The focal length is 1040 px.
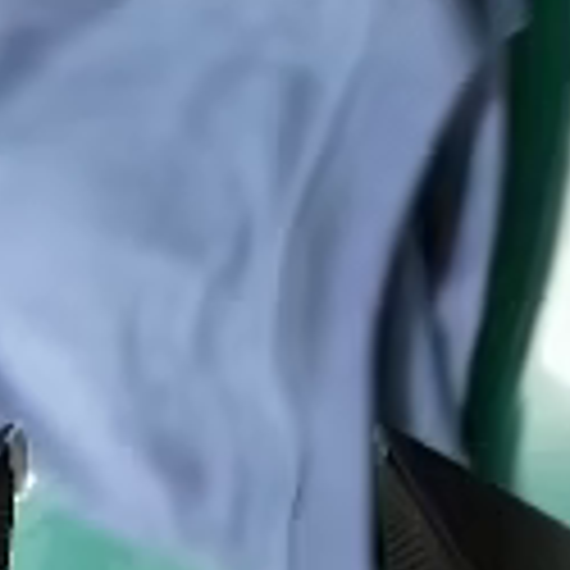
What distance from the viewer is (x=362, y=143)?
0.788 feet

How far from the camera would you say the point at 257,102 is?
0.811 feet

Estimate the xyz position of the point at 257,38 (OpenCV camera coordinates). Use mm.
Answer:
(-6, -56, 241)

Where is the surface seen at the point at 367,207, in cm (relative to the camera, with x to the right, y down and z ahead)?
(1.8, -1.8, 24.3)

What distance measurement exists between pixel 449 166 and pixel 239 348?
7.1cm

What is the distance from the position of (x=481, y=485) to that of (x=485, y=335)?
0.113 m

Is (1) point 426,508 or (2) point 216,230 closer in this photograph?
(1) point 426,508

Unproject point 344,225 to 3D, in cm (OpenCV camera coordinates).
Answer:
(1.4, -1.4, 24.7)

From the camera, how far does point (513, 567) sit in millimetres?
117

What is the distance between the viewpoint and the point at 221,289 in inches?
10.47

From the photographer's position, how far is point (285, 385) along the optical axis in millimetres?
266

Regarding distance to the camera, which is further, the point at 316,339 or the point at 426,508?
the point at 316,339

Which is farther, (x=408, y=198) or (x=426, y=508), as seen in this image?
(x=408, y=198)

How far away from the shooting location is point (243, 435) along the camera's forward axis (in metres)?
0.277

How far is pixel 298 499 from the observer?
275mm

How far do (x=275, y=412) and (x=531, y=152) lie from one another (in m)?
0.089

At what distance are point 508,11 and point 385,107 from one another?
31 mm

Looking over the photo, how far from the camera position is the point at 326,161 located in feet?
0.803

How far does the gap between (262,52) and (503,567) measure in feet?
0.500

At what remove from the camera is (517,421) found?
25.0 centimetres
